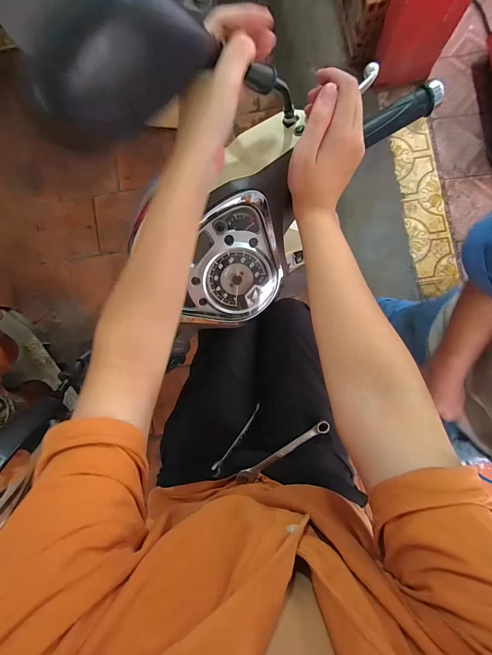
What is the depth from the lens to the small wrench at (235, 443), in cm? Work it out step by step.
Edge pixels: (258, 403), (212, 475)
Physical span across the line of sight ≈ 15.1 cm
Span in the image = √((258 - 212)² + (475 - 403)²) = 85 px
Focal length ≈ 300 px
Distance = focal length × physical span / span in the image = 300 × 15.1 / 85 = 53.3 cm
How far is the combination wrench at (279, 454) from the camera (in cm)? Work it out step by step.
Edge pixels: (237, 482), (329, 425)
Physical span across the line of sight ≈ 18.3 cm
Span in the image = √((329 - 237)² + (482 - 425)²) = 108 px
Distance = focal length × physical span / span in the image = 300 × 18.3 / 108 = 50.8 cm
